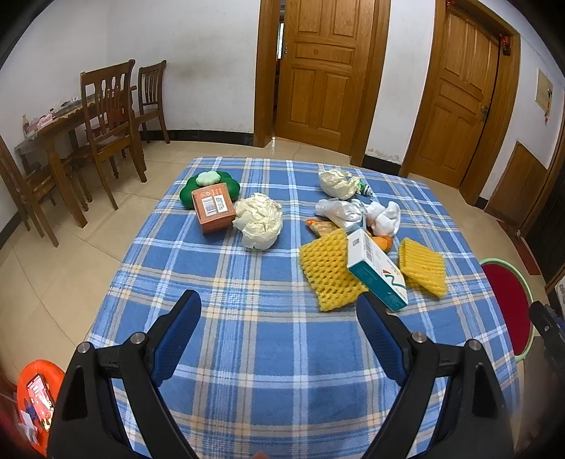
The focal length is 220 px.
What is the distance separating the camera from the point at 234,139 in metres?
1.878

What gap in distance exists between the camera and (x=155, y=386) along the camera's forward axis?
48 millimetres

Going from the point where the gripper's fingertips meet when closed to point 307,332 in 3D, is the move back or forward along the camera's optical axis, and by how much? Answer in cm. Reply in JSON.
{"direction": "forward", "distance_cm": 6.1}

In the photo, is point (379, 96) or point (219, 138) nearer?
point (379, 96)

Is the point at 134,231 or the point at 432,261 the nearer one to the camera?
the point at 432,261

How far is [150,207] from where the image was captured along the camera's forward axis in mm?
1194

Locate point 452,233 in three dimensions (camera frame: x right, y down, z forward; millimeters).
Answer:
(325, 0, 314)

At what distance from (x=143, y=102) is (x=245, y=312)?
2508 millimetres

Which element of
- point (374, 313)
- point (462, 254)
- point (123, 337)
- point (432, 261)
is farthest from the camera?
point (462, 254)

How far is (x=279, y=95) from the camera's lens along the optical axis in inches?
70.07

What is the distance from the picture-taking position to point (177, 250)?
25.3 cm

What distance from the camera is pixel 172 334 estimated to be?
0.240 ft

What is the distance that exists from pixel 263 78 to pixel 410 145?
132.7 centimetres

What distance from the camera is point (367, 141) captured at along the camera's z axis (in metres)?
1.563

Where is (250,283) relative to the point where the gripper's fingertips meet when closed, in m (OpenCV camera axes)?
(-0.032, 0.019, 0.099)

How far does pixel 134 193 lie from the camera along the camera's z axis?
1293 mm

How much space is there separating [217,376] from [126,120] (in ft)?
5.134

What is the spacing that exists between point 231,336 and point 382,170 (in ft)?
6.191

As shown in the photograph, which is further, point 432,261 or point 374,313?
point 432,261

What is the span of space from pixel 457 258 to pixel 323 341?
0.895 feet

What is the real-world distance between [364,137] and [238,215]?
1.677m

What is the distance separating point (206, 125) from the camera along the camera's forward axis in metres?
1.829

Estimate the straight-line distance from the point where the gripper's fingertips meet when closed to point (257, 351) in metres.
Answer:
0.087

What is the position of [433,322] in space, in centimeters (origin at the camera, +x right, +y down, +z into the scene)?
(18.0, 10.5, 19.2)

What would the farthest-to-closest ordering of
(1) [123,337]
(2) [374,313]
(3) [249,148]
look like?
(3) [249,148]
(1) [123,337]
(2) [374,313]

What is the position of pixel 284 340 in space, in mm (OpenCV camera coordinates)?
(4, 100, 184)

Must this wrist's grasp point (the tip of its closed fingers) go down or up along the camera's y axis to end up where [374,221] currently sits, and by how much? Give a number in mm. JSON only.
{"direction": "up", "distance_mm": 51}
